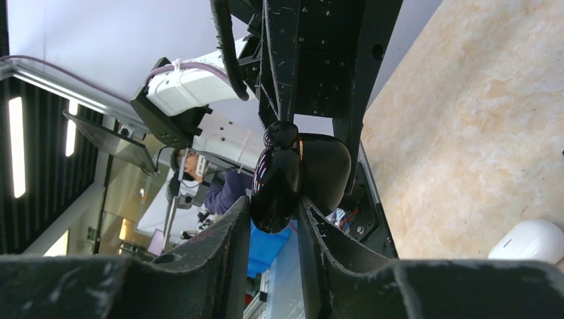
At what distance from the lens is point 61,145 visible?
3.36 metres

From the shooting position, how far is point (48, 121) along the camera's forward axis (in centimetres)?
301.2

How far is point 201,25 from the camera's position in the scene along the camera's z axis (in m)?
0.71

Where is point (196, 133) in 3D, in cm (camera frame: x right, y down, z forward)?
(-14.1, -4.7, 47.4)

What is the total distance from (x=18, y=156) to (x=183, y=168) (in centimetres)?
287.2

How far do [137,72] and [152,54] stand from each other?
0.07 metres

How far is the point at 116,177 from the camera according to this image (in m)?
4.12

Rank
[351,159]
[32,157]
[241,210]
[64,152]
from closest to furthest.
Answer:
[241,210]
[351,159]
[32,157]
[64,152]

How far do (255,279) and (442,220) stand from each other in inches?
30.57

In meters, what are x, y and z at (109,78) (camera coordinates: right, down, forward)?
(-0.489, -0.236, 0.806)

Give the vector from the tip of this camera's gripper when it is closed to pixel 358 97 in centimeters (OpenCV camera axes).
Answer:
(4.7, -5.6, 1.2)

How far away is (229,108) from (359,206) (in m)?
0.46

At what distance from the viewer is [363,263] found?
69 millimetres

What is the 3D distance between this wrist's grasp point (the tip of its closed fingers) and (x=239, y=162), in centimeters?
37.3

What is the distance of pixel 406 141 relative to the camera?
51.5 centimetres

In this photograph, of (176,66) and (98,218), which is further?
(98,218)

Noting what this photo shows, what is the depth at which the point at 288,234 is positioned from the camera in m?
0.89

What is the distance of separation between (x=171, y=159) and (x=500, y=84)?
807 millimetres

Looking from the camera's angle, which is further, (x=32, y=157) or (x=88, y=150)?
(x=88, y=150)

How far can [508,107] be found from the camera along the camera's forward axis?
341 millimetres

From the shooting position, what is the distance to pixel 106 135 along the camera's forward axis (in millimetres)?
798

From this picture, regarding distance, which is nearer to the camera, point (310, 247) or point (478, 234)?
point (310, 247)

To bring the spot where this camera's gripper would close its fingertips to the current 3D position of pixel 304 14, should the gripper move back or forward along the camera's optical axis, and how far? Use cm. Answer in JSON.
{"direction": "forward", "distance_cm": 2.3}

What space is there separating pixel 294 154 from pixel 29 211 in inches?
167.30

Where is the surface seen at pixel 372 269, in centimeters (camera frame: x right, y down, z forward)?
(2.0, 2.4, 6.3)

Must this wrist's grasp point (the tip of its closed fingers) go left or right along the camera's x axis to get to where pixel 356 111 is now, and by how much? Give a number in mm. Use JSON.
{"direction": "right", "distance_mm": 46}

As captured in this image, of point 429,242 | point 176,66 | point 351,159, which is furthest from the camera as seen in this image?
point 176,66
